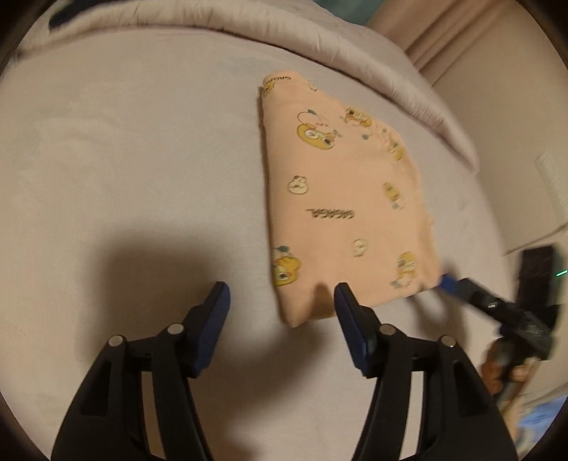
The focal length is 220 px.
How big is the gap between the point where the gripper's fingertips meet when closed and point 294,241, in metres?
0.030

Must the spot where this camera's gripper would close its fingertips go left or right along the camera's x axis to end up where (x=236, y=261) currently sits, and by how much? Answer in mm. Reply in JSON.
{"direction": "left", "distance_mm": 27}

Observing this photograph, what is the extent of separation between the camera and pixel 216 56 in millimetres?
214

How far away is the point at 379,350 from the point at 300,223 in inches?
3.44

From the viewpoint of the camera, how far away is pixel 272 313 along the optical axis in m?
0.118

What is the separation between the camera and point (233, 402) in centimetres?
8.6

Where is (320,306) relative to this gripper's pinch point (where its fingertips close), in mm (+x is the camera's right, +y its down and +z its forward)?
(22, 9, -7)

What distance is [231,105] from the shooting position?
0.588ft

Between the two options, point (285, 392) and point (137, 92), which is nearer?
point (285, 392)

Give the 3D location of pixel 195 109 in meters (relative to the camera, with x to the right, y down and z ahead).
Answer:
(-0.078, -0.108, 0.159)

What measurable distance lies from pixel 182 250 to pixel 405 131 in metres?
0.449

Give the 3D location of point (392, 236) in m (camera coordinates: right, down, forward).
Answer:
(0.088, 0.003, 0.164)

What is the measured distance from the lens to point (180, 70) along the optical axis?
0.176m

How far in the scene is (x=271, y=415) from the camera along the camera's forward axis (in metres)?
0.089

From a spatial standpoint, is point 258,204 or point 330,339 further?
point 258,204

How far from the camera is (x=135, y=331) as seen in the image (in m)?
0.082

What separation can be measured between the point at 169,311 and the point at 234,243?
2.13 inches

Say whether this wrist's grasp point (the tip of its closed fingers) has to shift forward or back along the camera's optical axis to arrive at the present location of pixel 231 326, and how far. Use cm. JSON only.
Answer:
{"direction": "back", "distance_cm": 2.5}

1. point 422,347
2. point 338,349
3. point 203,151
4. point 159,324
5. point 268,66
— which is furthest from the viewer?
point 268,66

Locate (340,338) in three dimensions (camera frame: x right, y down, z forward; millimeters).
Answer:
(36, 68, 127)

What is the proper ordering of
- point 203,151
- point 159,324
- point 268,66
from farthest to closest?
1. point 268,66
2. point 203,151
3. point 159,324

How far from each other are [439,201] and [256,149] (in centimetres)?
31.5

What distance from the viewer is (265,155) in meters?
0.168

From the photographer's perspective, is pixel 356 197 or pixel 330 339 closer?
pixel 330 339

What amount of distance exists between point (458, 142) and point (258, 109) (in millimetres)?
717

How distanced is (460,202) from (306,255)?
18.06 inches

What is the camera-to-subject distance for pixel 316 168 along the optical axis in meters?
0.150
